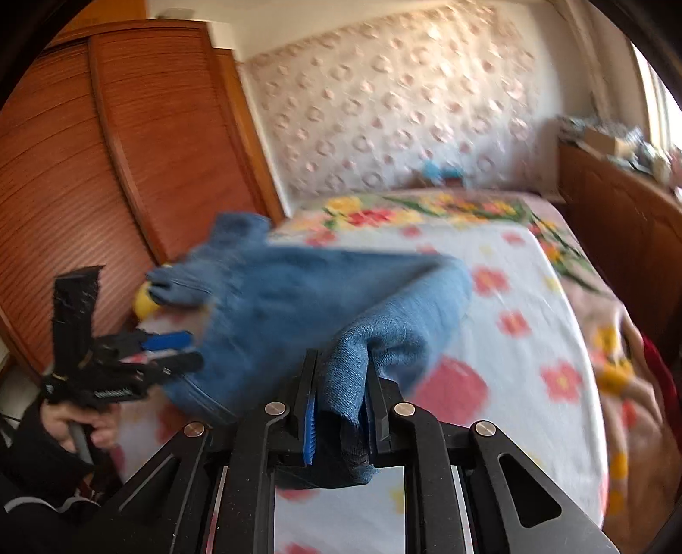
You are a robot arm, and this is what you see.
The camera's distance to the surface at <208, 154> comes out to 1.06 m.
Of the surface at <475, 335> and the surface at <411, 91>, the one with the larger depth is the surface at <411, 91>.
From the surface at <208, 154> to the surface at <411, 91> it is 1.47 m.
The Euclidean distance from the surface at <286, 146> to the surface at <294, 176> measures 0.30 m.
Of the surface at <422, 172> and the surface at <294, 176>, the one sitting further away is the surface at <294, 176>.
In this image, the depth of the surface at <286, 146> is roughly 2.10 m.
